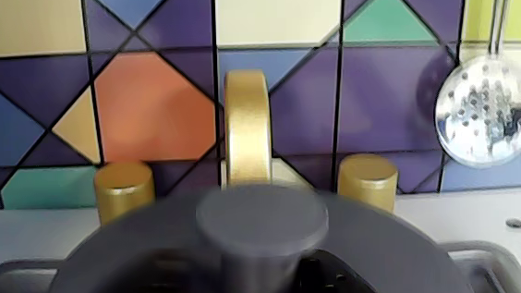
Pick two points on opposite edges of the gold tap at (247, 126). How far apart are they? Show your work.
Actual span ≈ 1.7 cm
Endpoints: (224, 127), (269, 126)
Span in the image = √((269 - 224)² + (127 - 126)²) = 45 px
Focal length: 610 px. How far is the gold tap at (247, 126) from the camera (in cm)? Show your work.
Distance from the camera = focal length × actual span / span in the image = 610 × 1.7 / 45 = 23.0 cm
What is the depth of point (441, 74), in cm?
30.3
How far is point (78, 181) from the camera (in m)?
0.335
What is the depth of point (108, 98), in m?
0.309
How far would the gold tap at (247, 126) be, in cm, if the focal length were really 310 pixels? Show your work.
Distance from the camera = focal length × actual span / span in the image = 310 × 1.7 / 45 = 11.7 cm
